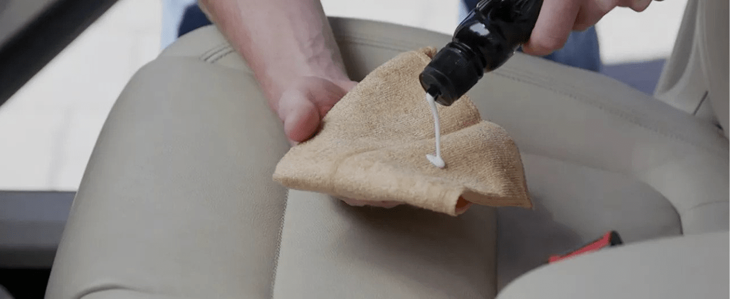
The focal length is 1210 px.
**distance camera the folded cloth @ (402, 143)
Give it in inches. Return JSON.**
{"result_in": 40.7}

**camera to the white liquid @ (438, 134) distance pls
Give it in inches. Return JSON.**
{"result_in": 39.7}

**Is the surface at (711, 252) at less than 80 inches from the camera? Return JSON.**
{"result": true}

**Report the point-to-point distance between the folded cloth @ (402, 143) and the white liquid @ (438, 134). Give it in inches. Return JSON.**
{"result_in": 1.5}

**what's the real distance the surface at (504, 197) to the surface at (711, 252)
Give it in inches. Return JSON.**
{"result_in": 7.5}

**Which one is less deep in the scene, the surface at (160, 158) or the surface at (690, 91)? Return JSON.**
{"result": "surface at (160, 158)"}

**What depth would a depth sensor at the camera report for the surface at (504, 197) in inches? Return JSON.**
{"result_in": 38.9}

